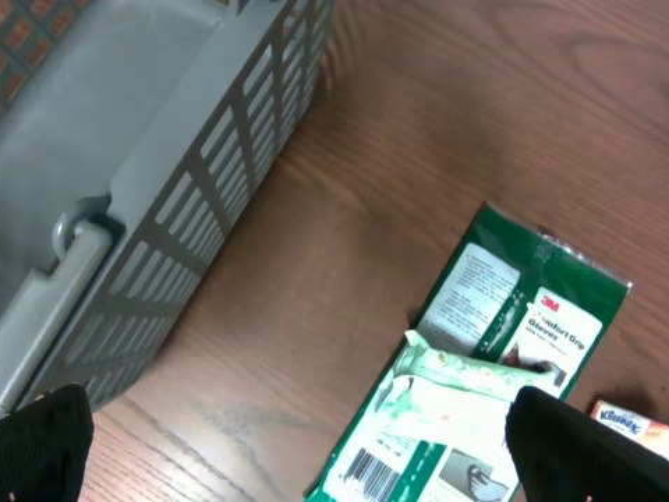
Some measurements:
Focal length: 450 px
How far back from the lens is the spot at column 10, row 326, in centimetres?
12 cm

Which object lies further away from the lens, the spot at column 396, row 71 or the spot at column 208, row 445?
the spot at column 396, row 71

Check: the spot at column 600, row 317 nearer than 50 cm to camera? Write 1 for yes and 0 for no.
1

